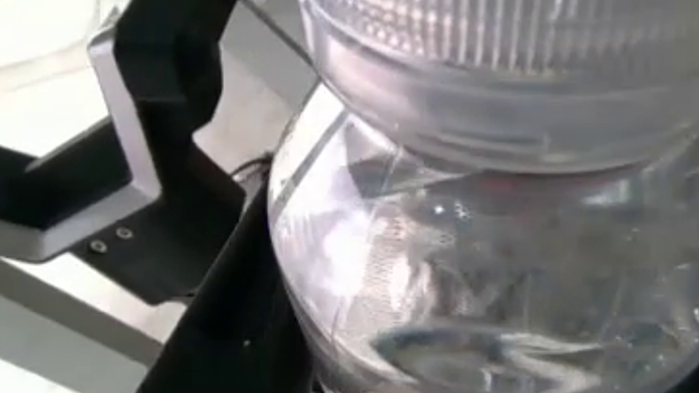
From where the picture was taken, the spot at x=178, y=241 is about 34 cm away.
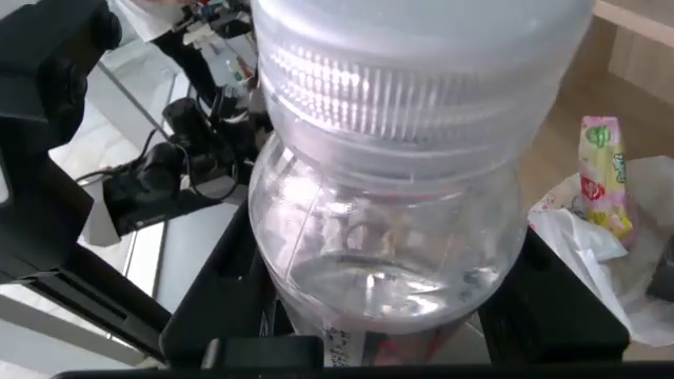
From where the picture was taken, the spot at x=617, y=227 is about 48 cm away.
